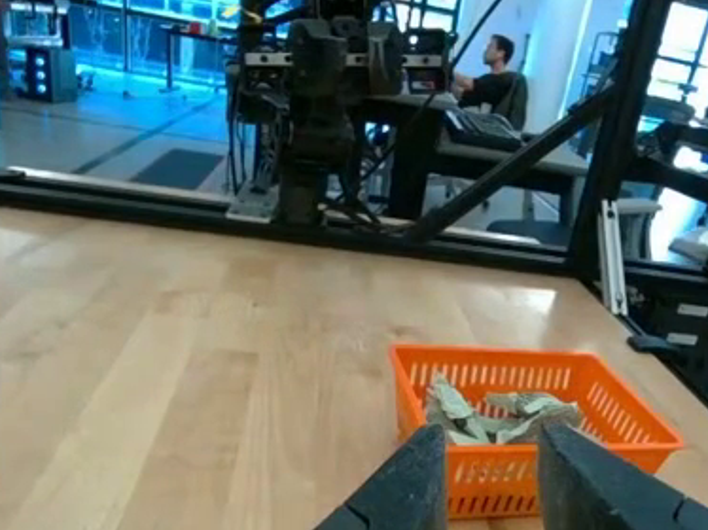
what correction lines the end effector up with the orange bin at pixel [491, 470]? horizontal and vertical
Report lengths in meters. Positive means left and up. [-0.020, -0.118]
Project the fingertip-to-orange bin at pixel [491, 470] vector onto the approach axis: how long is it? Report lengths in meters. 0.177
